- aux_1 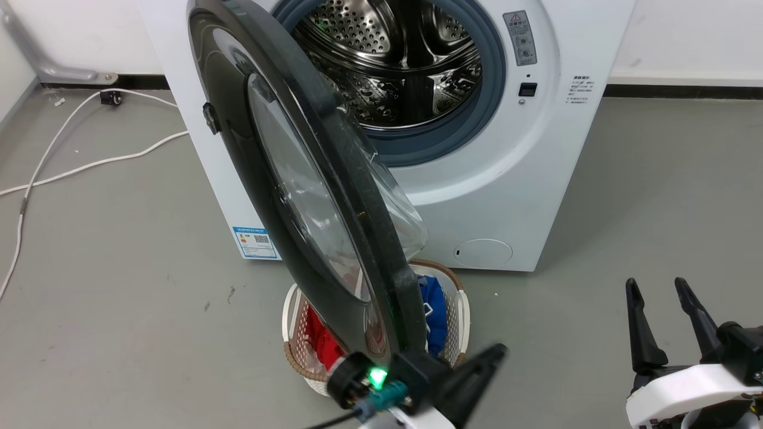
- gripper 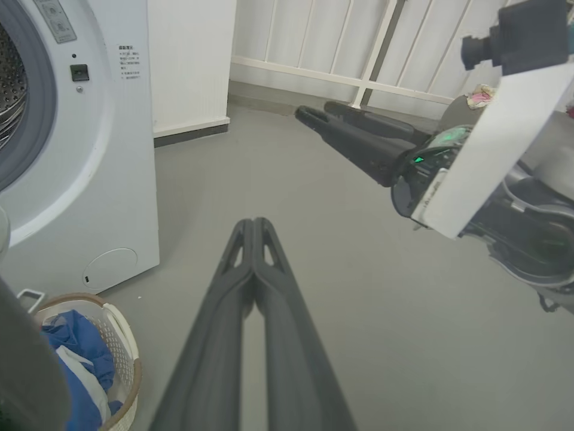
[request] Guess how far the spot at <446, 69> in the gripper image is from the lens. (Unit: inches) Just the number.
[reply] 69.7
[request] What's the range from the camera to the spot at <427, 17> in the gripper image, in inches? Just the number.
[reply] 64.1
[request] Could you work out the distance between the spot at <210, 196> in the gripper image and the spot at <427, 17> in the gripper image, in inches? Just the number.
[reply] 63.5
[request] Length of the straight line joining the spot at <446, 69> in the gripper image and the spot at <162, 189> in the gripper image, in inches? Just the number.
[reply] 70.3
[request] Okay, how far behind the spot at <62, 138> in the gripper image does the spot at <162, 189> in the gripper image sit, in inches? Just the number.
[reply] 22.4
